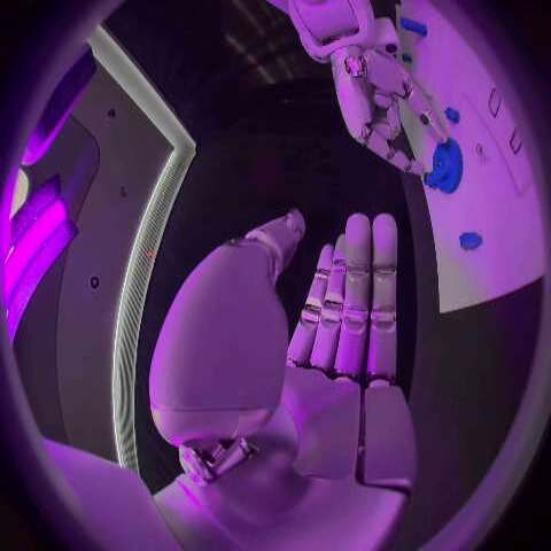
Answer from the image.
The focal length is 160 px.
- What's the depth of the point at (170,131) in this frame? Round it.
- 43 inches
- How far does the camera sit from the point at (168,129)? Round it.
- 42 inches
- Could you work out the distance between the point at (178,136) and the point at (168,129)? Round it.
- 5 inches
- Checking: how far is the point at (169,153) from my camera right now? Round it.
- 47 inches
